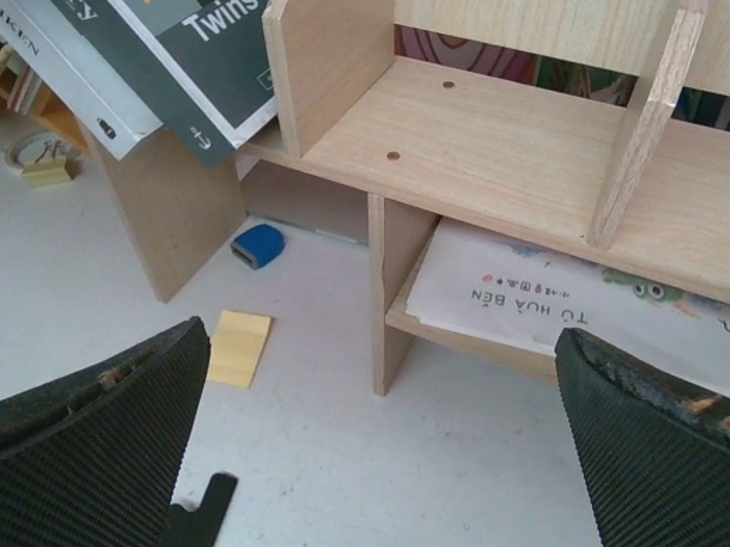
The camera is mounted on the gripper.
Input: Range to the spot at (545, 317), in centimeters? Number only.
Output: 39.7
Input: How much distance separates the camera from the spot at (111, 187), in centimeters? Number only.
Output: 47.0
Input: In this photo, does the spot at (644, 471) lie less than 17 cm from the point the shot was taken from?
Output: Yes
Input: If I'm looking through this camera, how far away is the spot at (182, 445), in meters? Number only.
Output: 0.133
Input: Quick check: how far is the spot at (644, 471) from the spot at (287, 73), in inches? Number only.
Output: 10.4
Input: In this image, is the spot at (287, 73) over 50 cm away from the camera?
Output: No
